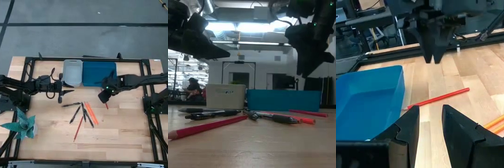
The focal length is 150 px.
how much left or right till im lined up with the blue bin at 351,100
Measure in centimetres.

20cm left

Would the blue bin at 351,100 remain out ahead of the end effector after it moves 65cm forward? Yes or no?

No

